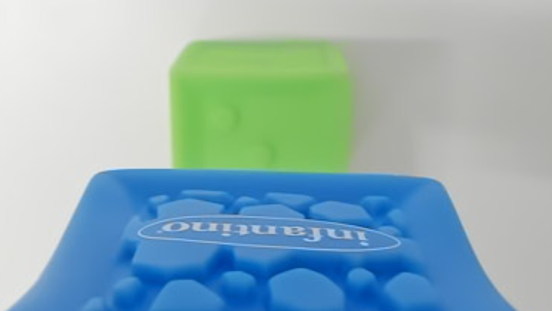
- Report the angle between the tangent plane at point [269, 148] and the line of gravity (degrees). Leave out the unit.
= 86
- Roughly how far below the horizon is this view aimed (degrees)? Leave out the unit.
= 74
